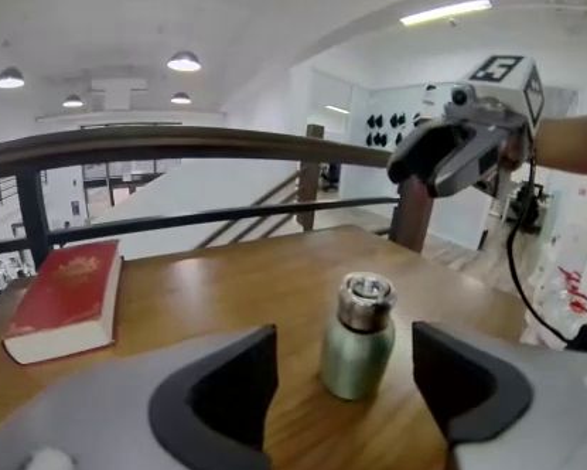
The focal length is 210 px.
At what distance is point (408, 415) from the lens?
0.535ft

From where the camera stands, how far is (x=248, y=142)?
1.792ft

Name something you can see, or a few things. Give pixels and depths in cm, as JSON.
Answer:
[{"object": "silver lid", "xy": [367, 295], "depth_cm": 16.2}]

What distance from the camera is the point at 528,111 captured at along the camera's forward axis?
98 mm

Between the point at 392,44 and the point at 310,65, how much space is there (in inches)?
60.56

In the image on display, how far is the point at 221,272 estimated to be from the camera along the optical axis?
0.425 meters

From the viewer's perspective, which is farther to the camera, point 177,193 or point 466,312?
point 177,193

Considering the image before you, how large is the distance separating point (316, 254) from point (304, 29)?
8.680 ft

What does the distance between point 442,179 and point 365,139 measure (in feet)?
13.843

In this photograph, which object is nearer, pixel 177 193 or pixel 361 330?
pixel 361 330

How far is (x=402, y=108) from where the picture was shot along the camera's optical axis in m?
2.878

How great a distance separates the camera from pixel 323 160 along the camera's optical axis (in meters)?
0.690

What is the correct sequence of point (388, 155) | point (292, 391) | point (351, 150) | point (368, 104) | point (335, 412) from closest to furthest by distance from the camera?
1. point (335, 412)
2. point (292, 391)
3. point (351, 150)
4. point (388, 155)
5. point (368, 104)

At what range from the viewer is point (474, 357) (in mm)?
54

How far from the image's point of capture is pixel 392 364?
22.6 centimetres

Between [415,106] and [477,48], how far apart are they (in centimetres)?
129.6

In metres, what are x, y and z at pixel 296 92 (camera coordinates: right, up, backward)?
(-0.036, 2.043, -2.729)

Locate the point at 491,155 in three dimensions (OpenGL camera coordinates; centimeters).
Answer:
(16.3, 6.8, -12.2)
